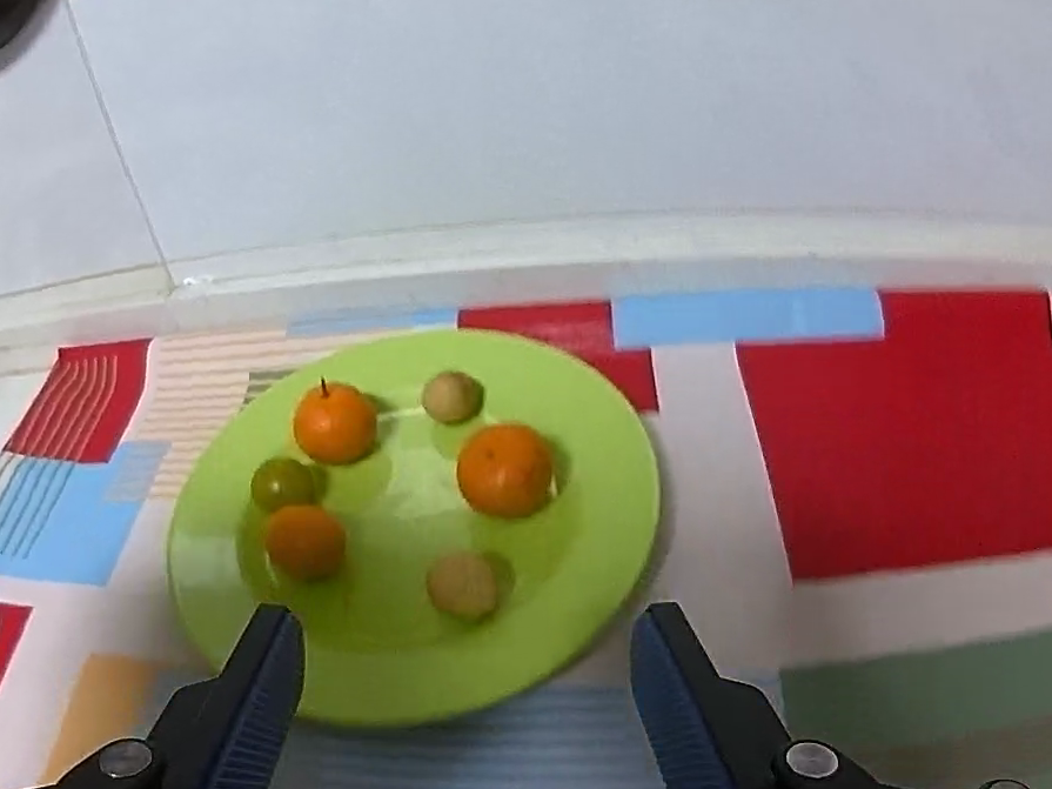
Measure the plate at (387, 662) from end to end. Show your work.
True size: about 21.2 cm
Edges: (174, 597), (655, 459)
Size in the image = sqrt((655 - 174)^2 + (597 - 459)^2) = 500 px
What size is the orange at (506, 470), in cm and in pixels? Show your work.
True size: about 3.9 cm
Edges: (456, 470), (553, 470)
Size in the image = 553 - 456 = 97 px
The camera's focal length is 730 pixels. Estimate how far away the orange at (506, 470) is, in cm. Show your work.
Distance = focal length * true size / size in the image = 730 * 3.9 / 97 = 29.4 cm
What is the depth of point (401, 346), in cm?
38.3
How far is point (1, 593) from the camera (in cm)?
32.0
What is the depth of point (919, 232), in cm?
34.4
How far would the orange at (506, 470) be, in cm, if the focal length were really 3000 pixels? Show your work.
Distance = focal length * true size / size in the image = 3000 * 3.9 / 97 = 120.6 cm
